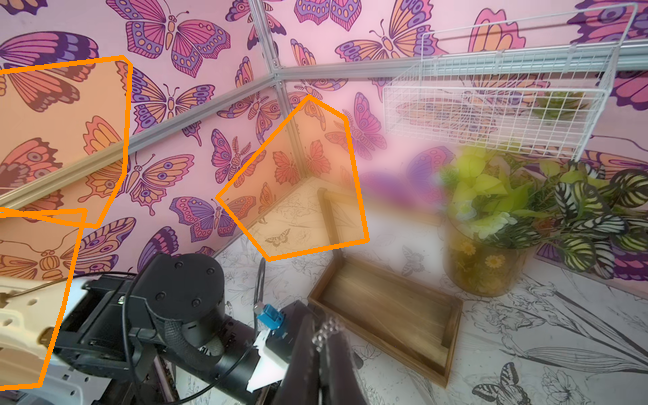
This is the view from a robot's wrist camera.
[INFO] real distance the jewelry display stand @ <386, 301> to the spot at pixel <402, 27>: 573 mm
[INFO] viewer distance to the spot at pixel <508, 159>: 456 mm
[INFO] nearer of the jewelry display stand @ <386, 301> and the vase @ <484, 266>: the vase
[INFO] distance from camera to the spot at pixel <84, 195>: 550 mm
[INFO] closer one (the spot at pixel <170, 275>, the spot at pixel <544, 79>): the spot at pixel <170, 275>
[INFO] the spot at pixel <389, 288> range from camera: 551 mm
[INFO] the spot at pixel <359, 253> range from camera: 650 mm
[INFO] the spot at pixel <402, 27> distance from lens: 494 mm
